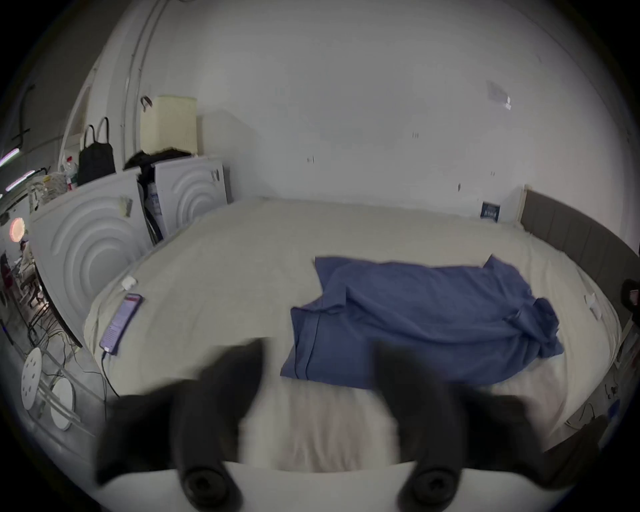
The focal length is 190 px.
What's the camera depth reading for point (313, 155)? 43.0 inches
What's the camera depth reading for point (241, 156)? 46.2 inches
What's the camera depth reading for point (332, 140)? 40.4 inches
What's the camera depth reading for point (432, 272)? 16.0 inches
